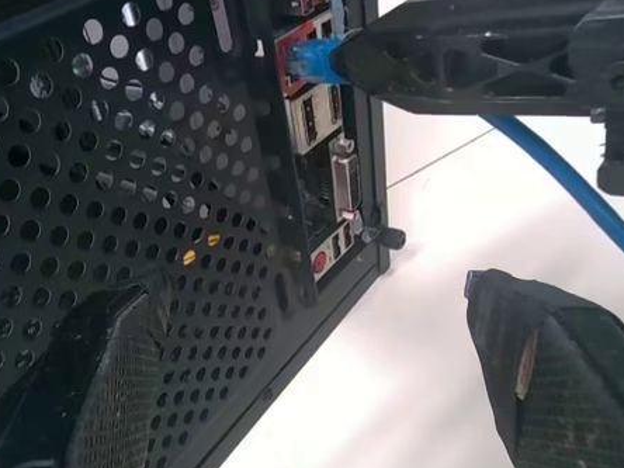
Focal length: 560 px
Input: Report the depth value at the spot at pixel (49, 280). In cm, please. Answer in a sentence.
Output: Measured from the camera, the spot at pixel (49, 280) is 12.2 cm away.
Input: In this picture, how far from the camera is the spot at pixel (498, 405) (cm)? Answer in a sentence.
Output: The spot at pixel (498, 405) has a depth from the camera of 9.2 cm.
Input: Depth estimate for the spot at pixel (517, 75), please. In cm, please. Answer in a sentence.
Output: The spot at pixel (517, 75) appears at a camera distance of 11.4 cm.
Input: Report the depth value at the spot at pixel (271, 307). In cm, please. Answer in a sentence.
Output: In this image, the depth of the spot at pixel (271, 307) is roughly 20.4 cm.
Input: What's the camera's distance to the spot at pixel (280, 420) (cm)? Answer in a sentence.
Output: The camera sees the spot at pixel (280, 420) at a depth of 21.7 cm.
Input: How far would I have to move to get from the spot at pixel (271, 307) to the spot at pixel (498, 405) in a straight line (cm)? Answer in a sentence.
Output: The vector from the spot at pixel (271, 307) to the spot at pixel (498, 405) has a length of 12.1 cm.
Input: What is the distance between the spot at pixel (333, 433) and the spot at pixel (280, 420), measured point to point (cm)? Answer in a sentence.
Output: The spot at pixel (333, 433) and the spot at pixel (280, 420) sit about 2.2 cm from each other.
